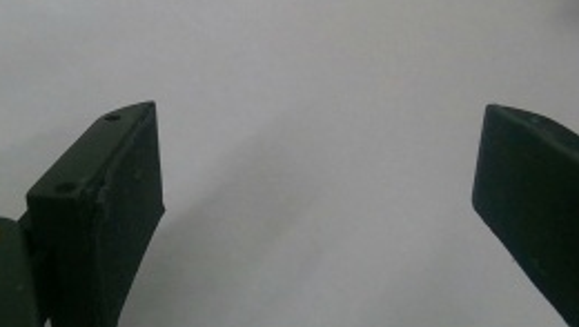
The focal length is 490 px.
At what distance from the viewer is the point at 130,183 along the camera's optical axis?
83mm

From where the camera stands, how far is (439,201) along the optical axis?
0.178 metres

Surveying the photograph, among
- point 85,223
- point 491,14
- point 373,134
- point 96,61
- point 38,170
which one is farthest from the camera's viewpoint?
point 491,14

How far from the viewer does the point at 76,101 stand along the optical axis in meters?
0.143

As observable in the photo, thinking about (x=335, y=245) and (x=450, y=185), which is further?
(x=450, y=185)

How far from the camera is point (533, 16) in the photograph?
269 mm

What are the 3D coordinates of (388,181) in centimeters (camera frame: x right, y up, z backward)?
(3.5, -0.6, -17.4)

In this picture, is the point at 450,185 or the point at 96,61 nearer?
the point at 96,61

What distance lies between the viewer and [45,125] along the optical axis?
136 mm

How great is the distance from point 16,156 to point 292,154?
3.28 inches

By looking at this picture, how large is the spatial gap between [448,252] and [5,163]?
140 millimetres

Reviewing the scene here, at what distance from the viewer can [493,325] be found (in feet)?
0.530

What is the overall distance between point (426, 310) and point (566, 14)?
222 mm

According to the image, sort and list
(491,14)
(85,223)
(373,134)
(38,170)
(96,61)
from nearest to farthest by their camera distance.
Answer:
(85,223)
(38,170)
(96,61)
(373,134)
(491,14)

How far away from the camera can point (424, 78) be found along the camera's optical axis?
208 mm

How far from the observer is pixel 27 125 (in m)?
0.134

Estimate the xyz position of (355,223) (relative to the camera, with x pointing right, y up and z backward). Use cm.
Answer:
(2.1, -1.9, -16.0)

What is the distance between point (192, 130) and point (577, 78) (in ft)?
0.689

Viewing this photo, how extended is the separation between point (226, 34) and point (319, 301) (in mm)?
101

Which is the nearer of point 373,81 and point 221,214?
point 221,214

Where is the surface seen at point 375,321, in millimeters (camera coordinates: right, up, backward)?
(25, -46, -147)

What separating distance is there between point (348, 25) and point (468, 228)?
9.6 centimetres

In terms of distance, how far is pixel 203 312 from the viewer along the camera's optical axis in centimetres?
12.9
